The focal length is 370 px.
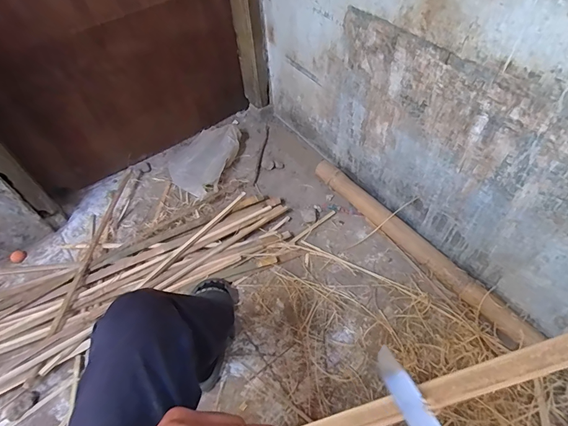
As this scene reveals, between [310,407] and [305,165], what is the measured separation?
2.740ft

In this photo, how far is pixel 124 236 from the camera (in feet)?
4.279

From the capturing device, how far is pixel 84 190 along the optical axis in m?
1.515

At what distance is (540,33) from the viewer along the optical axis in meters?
0.610

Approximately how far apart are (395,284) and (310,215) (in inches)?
14.10

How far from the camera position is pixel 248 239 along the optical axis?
121.9 cm

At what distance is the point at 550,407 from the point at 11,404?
4.418ft

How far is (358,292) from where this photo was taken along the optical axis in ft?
3.587

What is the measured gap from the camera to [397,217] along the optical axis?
1185 mm

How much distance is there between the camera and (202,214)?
1.300 metres

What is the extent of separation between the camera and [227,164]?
1.419 m

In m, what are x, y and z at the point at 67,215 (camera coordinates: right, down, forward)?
(-0.787, 0.009, 1.409)

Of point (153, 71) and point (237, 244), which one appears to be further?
point (153, 71)

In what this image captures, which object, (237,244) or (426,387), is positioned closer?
(426,387)

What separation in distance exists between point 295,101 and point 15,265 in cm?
112.5

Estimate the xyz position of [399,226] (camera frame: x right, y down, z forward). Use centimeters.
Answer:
(37.3, 4.4, 118.3)

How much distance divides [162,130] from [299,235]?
29.06 inches

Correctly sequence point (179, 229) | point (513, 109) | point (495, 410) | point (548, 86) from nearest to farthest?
point (548, 86), point (513, 109), point (495, 410), point (179, 229)

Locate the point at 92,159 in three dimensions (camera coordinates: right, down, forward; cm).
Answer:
(-72.0, -20.5, 145.1)

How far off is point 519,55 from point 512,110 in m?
0.106

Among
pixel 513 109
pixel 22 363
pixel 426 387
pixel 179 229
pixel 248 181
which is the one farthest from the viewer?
pixel 248 181

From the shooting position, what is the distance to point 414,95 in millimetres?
910

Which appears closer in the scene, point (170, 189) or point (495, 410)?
point (495, 410)
